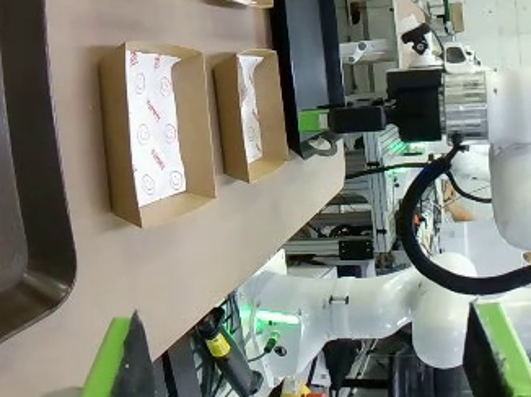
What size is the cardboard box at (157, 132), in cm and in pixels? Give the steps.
Real size ≈ 15.6 cm
Opposite edges: (150, 44), (165, 222)
Size in pixels = √((165 - 150)² + (222 - 44)²) = 179 px
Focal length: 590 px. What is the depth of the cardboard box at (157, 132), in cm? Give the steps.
Depth = focal length × real size / size in pixels = 590 × 15.6 / 179 = 51.4 cm
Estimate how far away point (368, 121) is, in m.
0.685
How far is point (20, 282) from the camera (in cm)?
32.7
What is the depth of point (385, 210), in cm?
250.6
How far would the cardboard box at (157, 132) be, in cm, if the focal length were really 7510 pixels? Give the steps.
Depth = focal length × real size / size in pixels = 7510 × 15.6 / 179 = 654.5 cm
